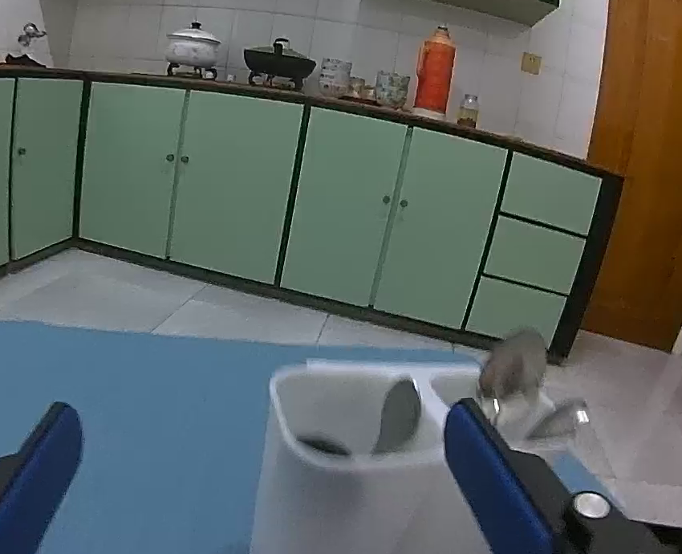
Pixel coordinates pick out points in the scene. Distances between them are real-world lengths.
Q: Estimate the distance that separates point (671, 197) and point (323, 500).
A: 2.60 m.
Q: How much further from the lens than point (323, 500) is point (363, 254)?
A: 1.62 m.
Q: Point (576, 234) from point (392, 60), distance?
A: 1.10 m.
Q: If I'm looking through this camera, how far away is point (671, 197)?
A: 2.08 m.
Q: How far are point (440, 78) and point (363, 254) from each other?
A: 0.70 m.
